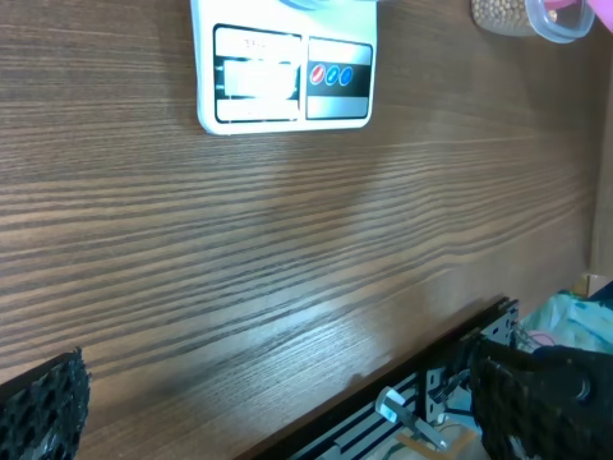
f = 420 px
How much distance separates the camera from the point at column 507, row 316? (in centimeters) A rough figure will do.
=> I'd estimate 56 cm.
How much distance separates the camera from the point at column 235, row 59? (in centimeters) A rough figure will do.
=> I'd estimate 24 cm.
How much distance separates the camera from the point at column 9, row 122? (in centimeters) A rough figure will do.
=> I'd estimate 19 cm.
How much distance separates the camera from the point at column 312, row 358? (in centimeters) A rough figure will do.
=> I'd estimate 35 cm.
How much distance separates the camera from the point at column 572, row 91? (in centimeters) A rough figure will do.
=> I'd estimate 67 cm.
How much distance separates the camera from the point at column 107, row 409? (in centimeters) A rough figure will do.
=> I'd estimate 24 cm.
